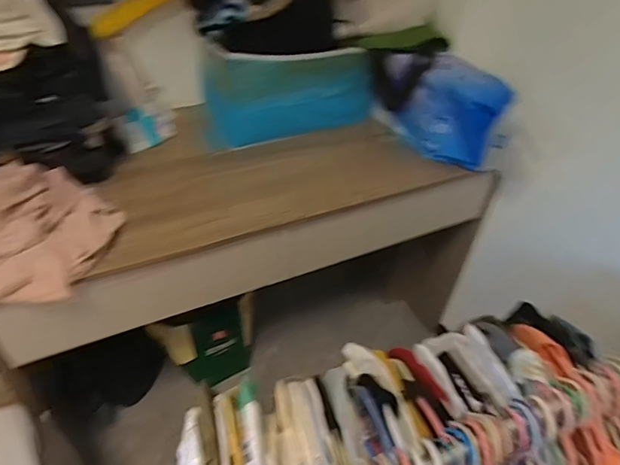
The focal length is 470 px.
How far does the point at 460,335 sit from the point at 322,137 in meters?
0.586

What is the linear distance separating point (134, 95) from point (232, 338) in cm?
71.7

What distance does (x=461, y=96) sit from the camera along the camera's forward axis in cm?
99.7

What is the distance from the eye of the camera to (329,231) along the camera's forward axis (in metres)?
1.141

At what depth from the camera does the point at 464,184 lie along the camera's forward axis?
112.1cm

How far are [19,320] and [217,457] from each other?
0.426m

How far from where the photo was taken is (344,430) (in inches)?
25.14

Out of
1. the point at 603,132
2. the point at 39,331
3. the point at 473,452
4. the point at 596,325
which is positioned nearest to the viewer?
the point at 473,452

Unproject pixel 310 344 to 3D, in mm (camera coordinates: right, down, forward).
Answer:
(2, 352, 1464)

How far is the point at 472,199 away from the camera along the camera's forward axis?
3.719 feet

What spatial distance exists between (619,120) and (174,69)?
1039 millimetres

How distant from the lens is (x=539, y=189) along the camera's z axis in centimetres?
91.8

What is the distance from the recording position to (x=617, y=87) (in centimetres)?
64.8

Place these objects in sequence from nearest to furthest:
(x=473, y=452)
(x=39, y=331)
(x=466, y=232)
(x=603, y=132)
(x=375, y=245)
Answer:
(x=473, y=452) → (x=603, y=132) → (x=39, y=331) → (x=375, y=245) → (x=466, y=232)

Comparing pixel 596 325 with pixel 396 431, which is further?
pixel 596 325

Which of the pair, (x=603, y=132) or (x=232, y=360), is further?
(x=232, y=360)

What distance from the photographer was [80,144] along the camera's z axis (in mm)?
910

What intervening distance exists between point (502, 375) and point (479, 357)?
5.5cm

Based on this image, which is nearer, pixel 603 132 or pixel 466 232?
pixel 603 132

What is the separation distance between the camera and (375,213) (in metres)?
1.174

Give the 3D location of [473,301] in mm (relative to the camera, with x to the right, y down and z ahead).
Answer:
(506, 212, 1426)

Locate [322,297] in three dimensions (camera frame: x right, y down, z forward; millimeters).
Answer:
(38, 196, 1405)

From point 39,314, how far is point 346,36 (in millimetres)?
792
